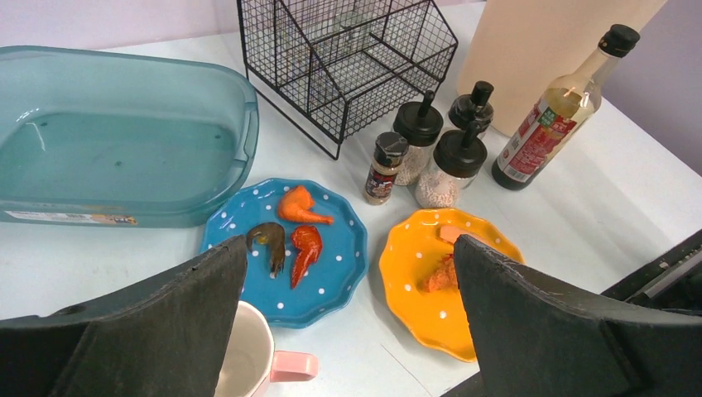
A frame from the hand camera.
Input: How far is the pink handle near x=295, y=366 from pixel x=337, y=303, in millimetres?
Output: ~120 millimetres
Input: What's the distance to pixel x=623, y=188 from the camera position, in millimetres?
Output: The camera is 599 millimetres from pixel x=623, y=188.
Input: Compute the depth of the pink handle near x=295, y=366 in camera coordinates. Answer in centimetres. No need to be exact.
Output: The camera is 28 centimetres from the pink handle near x=295, y=366.
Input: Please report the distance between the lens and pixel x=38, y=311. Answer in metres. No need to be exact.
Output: The camera is 0.37 metres from pixel x=38, y=311.
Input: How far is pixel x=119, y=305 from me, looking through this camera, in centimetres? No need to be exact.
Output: The depth is 8 centimetres.
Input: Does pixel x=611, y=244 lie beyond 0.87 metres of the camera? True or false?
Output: false
